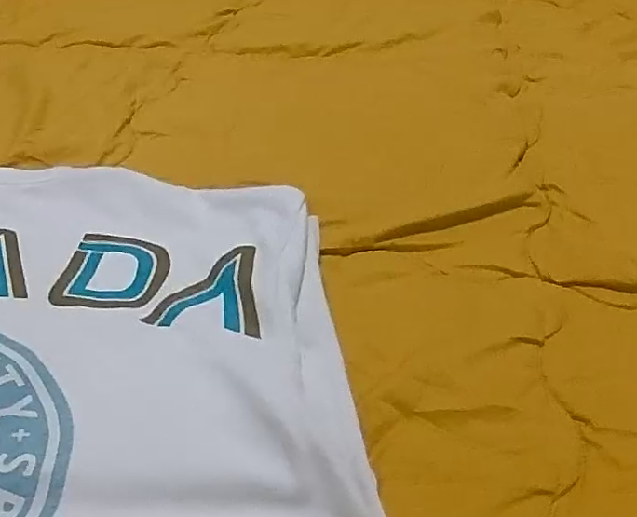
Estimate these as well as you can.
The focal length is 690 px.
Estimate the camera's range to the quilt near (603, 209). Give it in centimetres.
Depth: 50.4 cm.
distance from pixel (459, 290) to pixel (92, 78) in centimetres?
Close to 46.5 cm.
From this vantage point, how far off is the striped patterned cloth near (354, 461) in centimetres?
I can't answer that: there isn't a striped patterned cloth in the photo.
